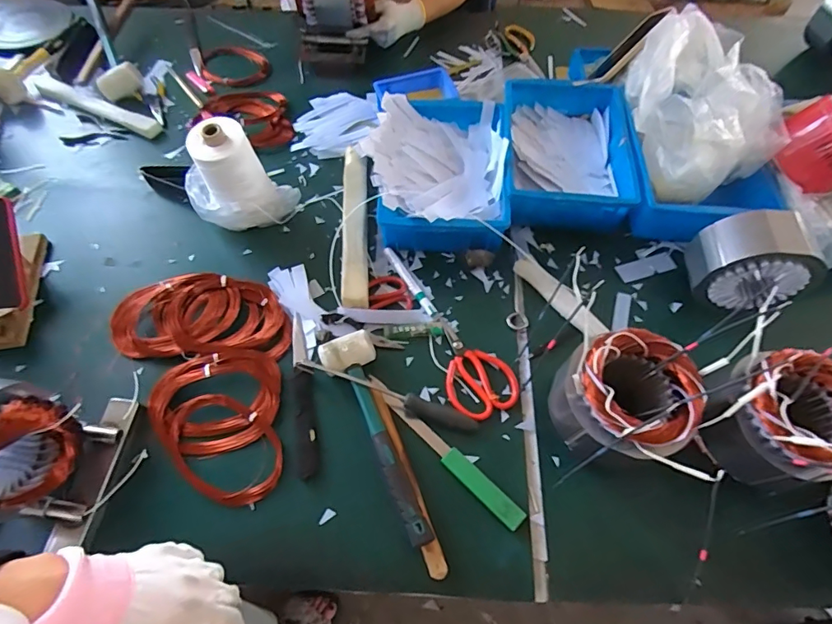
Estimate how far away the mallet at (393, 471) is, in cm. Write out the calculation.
Edges: (331, 339), (433, 540)
True size parallel to the image plane ≈ 29.2 cm
Apparent size = √((433 − 331)² + (540 − 339)²) = 225 px
Focal length ≈ 480 px
Distance from the camera = focal length × true size ÷ apparent size = 480 × 29.2 ÷ 225 = 62.3 cm
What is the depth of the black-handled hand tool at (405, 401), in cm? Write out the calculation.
Edges: (305, 360), (477, 430)
True size parallel to the image plane ≈ 25.4 cm
Apparent size = √((477 − 305)² + (430 − 360)²) = 186 px
Distance from the camera = focal length × true size ÷ apparent size = 480 × 25.4 ÷ 186 = 65.5 cm
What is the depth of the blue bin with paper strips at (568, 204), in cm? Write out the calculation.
Edges: (569, 81), (570, 230)
True size parallel to the image plane ≈ 25.5 cm
Apparent size = √((570 − 569)² + (230 − 81)²) = 149 px
Distance from the camera = focal length × true size ÷ apparent size = 480 × 25.5 ÷ 149 = 82.1 cm
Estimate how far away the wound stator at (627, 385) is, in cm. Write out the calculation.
Edges: (548, 397), (706, 397)
True size parallel to the image plane ≈ 19.4 cm
Apparent size = 706 − 548 = 158 px
Distance from the camera = focal length × true size ÷ apparent size = 480 × 19.4 ÷ 158 = 58.9 cm
